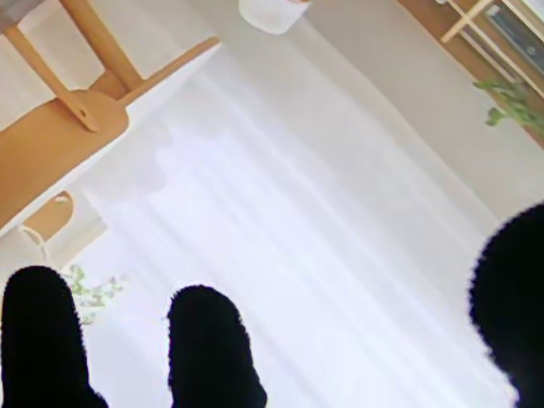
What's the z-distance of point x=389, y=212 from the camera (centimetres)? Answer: about 53.3 cm
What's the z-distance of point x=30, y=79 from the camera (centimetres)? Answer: about 49.0 cm
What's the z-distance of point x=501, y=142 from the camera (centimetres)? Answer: about 56.9 cm
